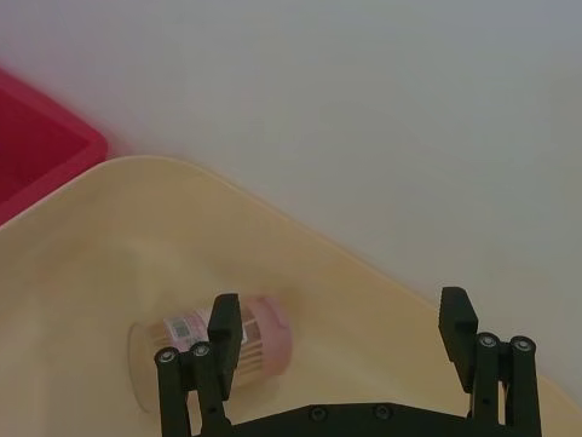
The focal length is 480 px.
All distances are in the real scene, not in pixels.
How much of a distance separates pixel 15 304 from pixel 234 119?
147 mm

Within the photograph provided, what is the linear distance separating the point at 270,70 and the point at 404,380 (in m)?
0.21

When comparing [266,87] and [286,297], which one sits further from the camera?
[286,297]

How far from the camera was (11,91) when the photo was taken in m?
0.27

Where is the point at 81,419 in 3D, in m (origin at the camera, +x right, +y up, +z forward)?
(-0.100, -0.096, 0.237)

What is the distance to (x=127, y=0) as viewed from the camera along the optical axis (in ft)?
0.85

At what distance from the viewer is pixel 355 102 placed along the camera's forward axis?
23.9cm

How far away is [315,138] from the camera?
0.26 m

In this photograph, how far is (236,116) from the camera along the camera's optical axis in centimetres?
27.2

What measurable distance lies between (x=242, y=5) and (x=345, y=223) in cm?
13.0

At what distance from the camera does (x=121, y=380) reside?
0.836ft

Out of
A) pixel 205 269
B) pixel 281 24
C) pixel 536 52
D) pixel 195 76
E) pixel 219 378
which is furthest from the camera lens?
pixel 205 269

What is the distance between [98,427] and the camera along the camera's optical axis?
23.8 centimetres

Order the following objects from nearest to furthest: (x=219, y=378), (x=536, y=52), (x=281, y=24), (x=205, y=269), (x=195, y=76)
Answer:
(x=219, y=378), (x=536, y=52), (x=281, y=24), (x=195, y=76), (x=205, y=269)

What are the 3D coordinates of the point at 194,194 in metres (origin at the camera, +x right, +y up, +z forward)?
(-0.056, 0.014, 0.283)

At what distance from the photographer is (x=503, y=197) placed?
9.27 inches

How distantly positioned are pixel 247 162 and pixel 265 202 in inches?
1.04

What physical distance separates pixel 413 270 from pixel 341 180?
68 mm

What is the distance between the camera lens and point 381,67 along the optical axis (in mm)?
224

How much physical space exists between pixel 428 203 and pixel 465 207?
0.02m

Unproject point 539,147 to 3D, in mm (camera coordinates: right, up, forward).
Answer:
(117, 34, 215)

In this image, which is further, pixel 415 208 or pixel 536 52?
pixel 415 208

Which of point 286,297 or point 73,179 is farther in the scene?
point 286,297
